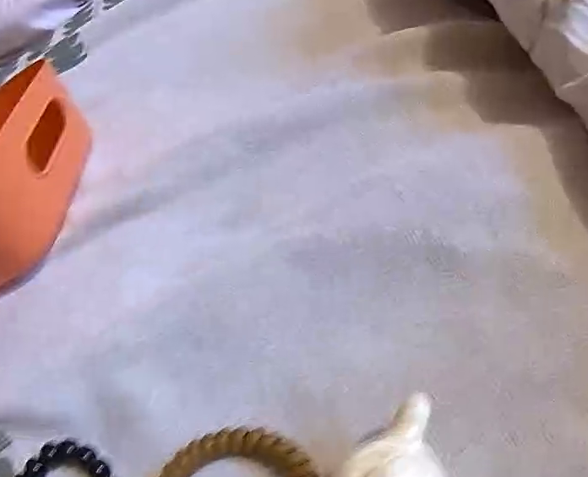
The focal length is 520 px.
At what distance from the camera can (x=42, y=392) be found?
0.189 metres

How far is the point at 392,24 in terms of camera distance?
322 mm

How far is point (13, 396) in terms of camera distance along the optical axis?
192 millimetres

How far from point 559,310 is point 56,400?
18.9 centimetres

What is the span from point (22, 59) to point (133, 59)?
0.979 feet

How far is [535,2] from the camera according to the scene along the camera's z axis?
206mm

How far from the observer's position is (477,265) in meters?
0.173

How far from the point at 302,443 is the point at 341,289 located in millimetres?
55

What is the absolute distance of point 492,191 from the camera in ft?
0.626

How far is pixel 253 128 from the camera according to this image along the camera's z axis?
0.263m

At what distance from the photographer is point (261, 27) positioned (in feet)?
1.257

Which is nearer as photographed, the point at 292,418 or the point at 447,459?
the point at 447,459

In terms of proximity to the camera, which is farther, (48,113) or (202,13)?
(202,13)

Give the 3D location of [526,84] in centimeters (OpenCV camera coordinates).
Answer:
(11.0, -8.1, 23.4)

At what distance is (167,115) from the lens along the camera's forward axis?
0.320 m

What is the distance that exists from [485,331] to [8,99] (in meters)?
0.332

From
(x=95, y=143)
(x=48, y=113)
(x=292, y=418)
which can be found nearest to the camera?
(x=292, y=418)

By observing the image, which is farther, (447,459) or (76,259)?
(76,259)

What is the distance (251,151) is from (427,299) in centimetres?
12.4

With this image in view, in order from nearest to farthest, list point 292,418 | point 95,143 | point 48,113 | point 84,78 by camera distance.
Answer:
point 292,418
point 48,113
point 95,143
point 84,78

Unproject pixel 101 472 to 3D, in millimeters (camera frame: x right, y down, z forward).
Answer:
(-71, 79, 165)

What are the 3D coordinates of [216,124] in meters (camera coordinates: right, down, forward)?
(-0.042, -0.063, 0.280)

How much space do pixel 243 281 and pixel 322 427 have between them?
64 millimetres
